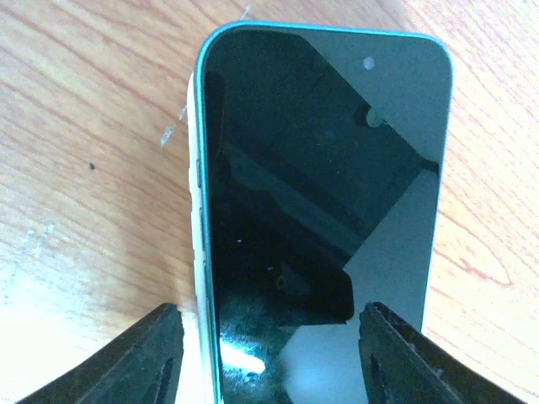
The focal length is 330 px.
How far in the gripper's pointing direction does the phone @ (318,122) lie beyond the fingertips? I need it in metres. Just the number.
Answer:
0.016
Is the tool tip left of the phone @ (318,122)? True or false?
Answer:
True.
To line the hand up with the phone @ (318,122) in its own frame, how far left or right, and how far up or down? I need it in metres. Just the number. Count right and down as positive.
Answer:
0.012, -0.054
